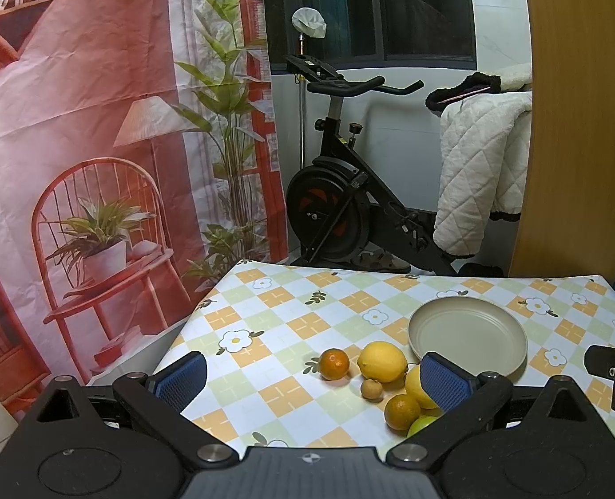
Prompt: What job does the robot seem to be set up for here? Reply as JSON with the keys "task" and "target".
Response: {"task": "probably moving the fruit onto the plate", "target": "plate"}

Prompt: Is pixel <437, 164> in front of the printed backdrop at <75, 154>, as seen from the camera? Write 1 for yes and 0 for no.
Response: 0

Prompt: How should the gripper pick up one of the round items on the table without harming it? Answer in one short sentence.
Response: Close the fingers gently around its middle and lift slowly so it isn't bruised or knocked into the others.

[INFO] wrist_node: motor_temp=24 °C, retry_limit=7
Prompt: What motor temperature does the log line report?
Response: 24 °C

Prompt: Estimate depth: the exercise bike at <342, 190>.
Response: 139.6 centimeters

Prompt: Range to the tiny brown fruit at <371, 390>?
Response: 38.8 centimeters

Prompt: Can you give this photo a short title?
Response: Fruit and Plate on a Flowered Tablecloth

Prompt: How far from the camera would you say pixel <500, 115> is?
Response: 76.5 centimeters

